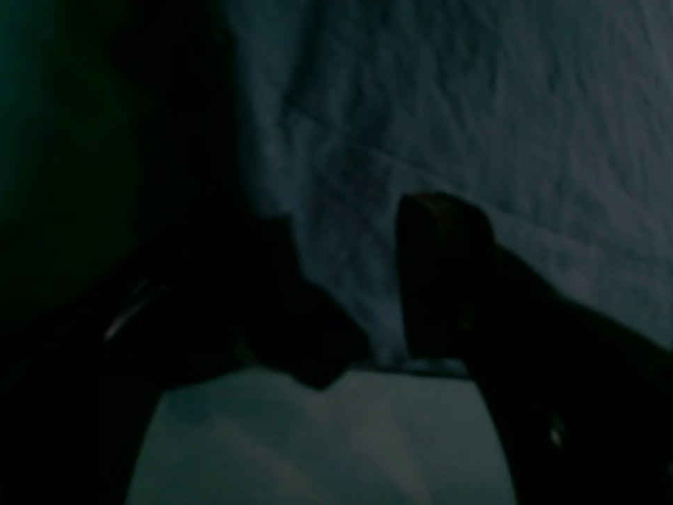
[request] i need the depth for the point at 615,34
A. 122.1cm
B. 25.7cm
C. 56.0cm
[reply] B
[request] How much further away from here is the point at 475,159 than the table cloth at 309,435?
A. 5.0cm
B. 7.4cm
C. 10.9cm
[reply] A
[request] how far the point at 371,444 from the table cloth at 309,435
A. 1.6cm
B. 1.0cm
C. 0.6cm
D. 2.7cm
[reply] D
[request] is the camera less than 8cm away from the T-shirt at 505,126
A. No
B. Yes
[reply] A
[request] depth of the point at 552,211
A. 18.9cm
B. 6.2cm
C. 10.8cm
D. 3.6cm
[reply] A
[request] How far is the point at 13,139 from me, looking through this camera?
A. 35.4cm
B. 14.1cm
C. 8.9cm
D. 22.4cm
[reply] C
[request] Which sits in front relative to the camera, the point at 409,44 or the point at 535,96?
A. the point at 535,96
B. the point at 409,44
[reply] B
